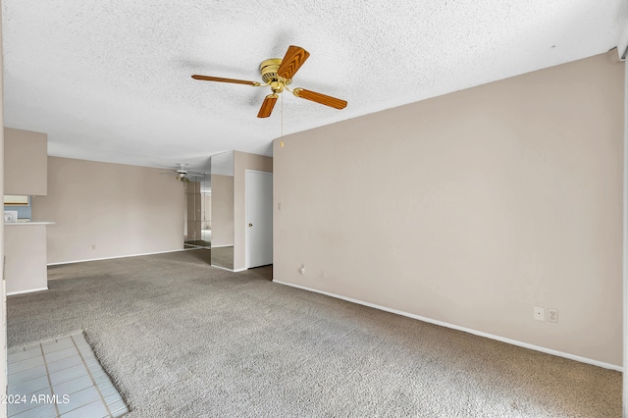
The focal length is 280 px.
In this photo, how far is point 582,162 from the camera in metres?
2.24

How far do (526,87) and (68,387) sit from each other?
4.26 meters

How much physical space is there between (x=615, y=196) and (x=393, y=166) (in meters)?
1.81

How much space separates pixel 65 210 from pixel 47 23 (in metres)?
5.91

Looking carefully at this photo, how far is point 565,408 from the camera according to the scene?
1.77 meters

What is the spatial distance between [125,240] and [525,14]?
8.29 m

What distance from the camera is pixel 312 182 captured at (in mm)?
4141

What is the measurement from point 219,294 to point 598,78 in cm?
453

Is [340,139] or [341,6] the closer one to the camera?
[341,6]

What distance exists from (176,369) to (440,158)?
303cm

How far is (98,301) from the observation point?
3695mm

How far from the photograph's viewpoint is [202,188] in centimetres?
710

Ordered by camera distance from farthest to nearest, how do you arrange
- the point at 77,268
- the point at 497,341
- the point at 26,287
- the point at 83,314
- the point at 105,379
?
1. the point at 77,268
2. the point at 26,287
3. the point at 83,314
4. the point at 497,341
5. the point at 105,379

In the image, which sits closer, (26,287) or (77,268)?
(26,287)

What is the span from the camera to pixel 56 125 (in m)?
3.89

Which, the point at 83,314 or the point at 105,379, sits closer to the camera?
the point at 105,379

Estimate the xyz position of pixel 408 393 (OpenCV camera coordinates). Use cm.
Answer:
(63, 123, 189)

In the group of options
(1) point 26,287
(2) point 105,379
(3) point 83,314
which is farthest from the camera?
(1) point 26,287

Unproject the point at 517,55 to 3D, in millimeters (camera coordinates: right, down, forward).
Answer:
(1568, -1183, 2191)

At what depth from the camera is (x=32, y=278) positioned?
4191mm

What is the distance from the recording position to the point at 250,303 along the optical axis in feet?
11.9

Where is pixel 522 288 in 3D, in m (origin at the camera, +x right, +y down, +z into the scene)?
(1.83, 0.70, 2.49)

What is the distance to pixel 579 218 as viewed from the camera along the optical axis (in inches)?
88.4
